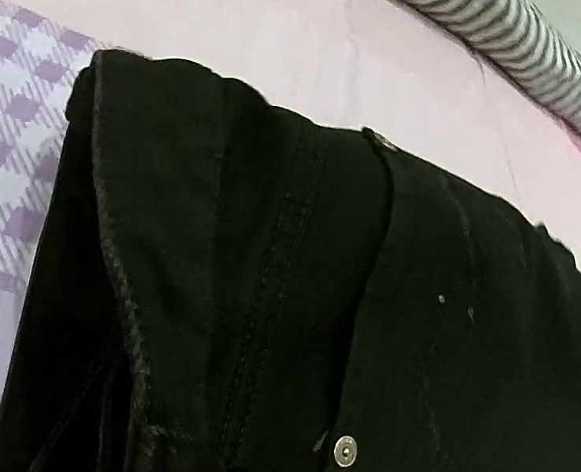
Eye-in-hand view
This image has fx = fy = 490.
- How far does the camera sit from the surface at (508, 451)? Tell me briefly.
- The range from the camera to the surface at (508, 451) is 175 mm.
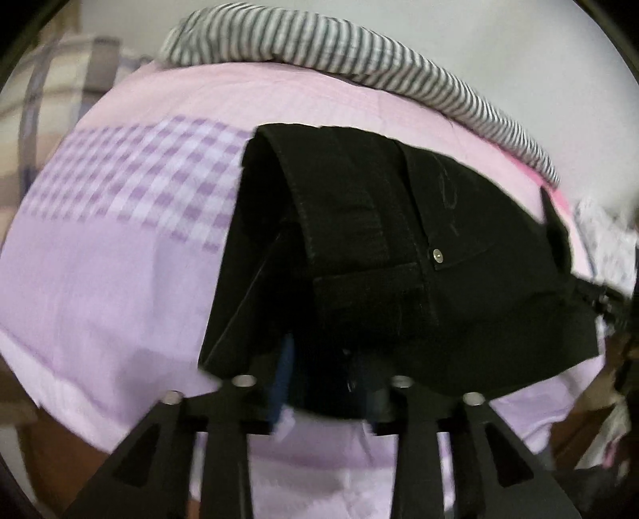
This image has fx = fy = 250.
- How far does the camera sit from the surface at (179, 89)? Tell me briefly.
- The range from the camera to the surface at (179, 89) is 208 mm.
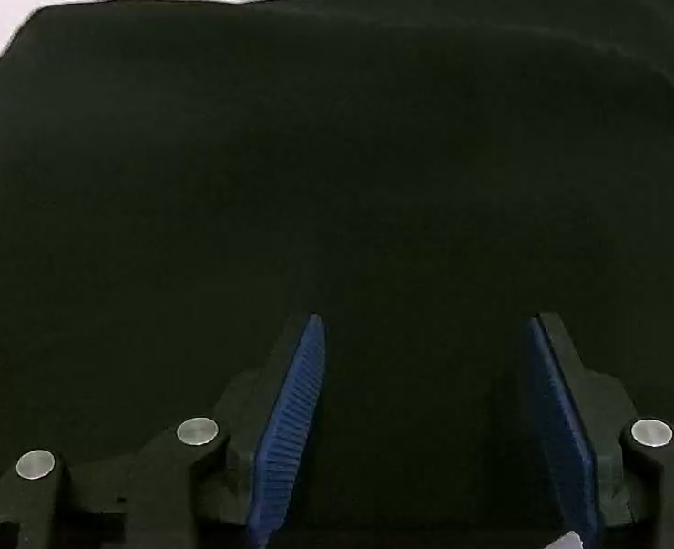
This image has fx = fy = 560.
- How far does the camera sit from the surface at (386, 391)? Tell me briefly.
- The range from the camera to the surface at (386, 391) is 142 mm.
